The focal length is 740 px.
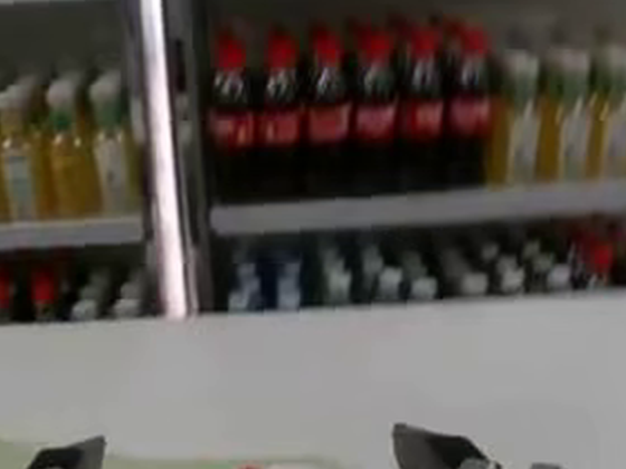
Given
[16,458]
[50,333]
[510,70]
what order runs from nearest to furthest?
1. [16,458]
2. [50,333]
3. [510,70]

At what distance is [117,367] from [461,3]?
813mm

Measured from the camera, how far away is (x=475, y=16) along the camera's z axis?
3.635 feet

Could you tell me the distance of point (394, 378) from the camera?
48.3cm

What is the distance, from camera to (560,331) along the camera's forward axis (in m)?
0.523

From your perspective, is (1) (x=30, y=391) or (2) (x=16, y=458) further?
(1) (x=30, y=391)

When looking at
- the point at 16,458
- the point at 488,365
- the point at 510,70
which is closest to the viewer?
the point at 16,458

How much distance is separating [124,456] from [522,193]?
71.9 centimetres

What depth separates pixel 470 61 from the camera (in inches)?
38.81

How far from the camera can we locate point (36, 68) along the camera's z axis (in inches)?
50.95

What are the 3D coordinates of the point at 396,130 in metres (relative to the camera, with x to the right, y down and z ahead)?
(0.104, -0.131, 0.975)

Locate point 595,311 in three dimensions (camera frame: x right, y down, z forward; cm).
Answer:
(19.9, 5.6, 54.7)

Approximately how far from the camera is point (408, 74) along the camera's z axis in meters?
0.963

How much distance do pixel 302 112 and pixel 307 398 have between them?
1.793 feet

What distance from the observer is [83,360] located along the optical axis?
53.1 cm

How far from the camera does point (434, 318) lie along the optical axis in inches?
21.75

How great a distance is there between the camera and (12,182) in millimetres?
986

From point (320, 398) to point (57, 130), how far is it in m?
0.693

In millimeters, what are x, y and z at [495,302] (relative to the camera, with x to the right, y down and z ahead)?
(135, 52, 569)

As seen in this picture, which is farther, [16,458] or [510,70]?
[510,70]

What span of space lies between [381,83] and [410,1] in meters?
0.225

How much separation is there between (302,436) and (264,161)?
59.3 cm
